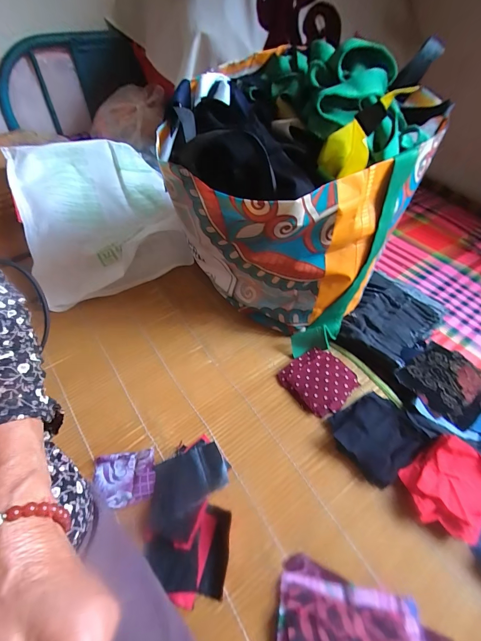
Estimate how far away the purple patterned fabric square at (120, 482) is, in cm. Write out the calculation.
Edges: (92, 479), (155, 479)
Actual span ~ 7.5 cm
Apparent span = 155 - 92 = 63 px
Focal length ~ 300 px
Depth = focal length * actual span / apparent span = 300 * 7.5 / 63 = 35.7 cm
